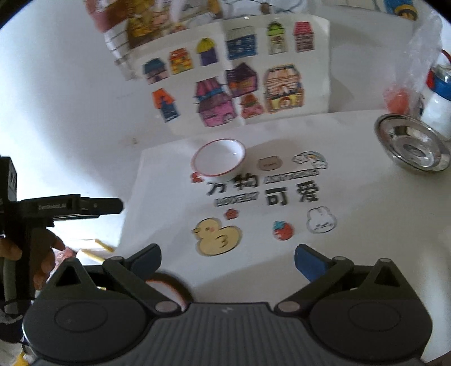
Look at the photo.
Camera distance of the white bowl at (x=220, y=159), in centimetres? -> I'd say 36.6 cm.
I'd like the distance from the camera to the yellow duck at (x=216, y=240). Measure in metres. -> Approximately 0.288 m.
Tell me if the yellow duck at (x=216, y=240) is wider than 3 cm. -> Yep.
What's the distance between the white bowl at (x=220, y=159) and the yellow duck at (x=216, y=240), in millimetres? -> Approximately 150 mm.
